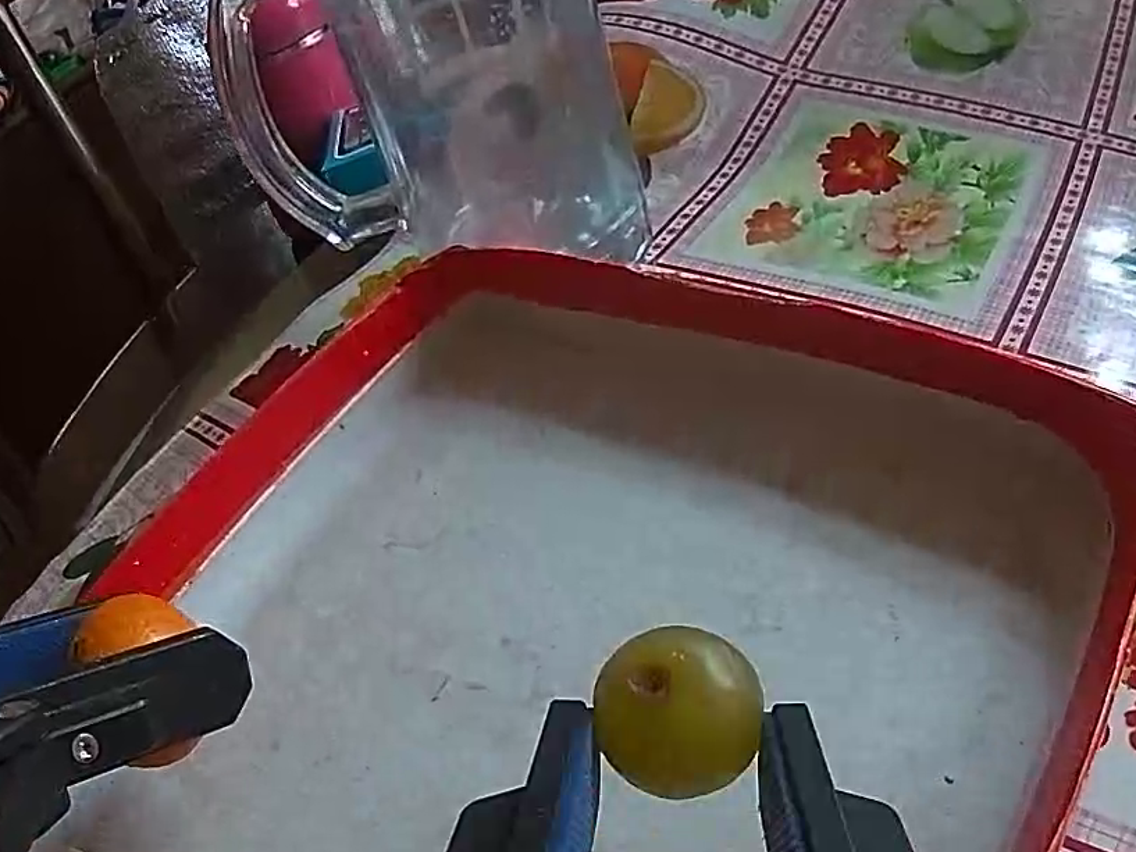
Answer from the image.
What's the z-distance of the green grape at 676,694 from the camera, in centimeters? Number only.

11.3

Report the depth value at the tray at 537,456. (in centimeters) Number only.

21.7

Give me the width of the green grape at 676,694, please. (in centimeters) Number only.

2.3

